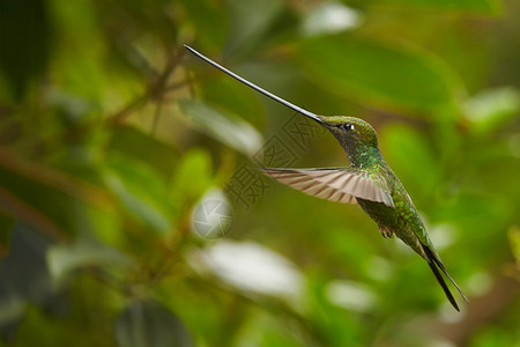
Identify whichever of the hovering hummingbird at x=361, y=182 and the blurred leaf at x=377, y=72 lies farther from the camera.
blurred leaf
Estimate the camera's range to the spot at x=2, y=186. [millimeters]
1118
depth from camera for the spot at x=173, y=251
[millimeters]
1059
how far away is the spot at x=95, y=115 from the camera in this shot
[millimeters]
1137
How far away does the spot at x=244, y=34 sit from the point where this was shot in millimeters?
1057
